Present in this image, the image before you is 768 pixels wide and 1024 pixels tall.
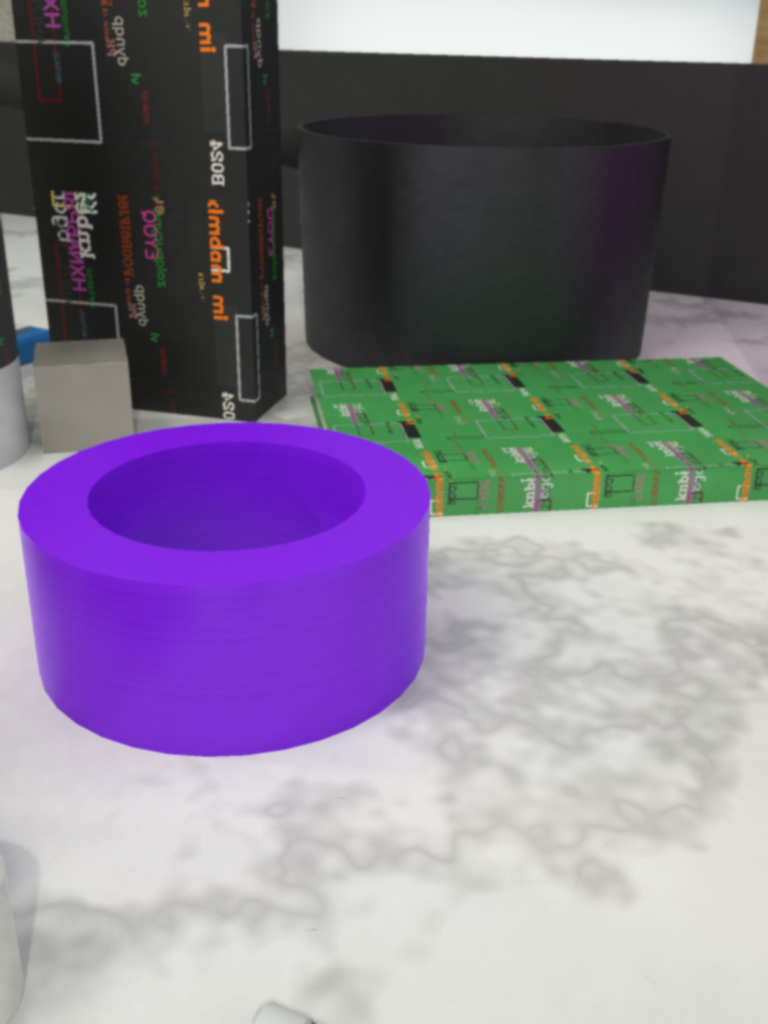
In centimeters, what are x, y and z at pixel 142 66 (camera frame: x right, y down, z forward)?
(-9.8, -18.1, 44.0)

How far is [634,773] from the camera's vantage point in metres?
0.27

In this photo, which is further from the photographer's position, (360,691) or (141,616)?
(360,691)

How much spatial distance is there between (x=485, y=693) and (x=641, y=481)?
0.476 ft

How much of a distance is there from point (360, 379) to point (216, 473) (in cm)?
18.0

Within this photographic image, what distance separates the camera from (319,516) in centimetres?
33.5

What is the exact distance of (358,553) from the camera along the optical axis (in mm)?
265

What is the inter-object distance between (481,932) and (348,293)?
0.39m

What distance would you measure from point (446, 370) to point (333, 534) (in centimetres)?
26.0

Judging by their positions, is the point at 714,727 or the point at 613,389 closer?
the point at 714,727

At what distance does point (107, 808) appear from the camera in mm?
250

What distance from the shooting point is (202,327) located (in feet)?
1.57

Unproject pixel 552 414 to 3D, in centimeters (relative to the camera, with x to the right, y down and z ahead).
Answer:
(7.2, -4.2, 46.3)

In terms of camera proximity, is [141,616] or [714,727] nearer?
[141,616]

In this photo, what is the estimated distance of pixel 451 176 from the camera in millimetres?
501

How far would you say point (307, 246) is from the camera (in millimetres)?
578

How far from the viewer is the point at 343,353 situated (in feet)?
1.87
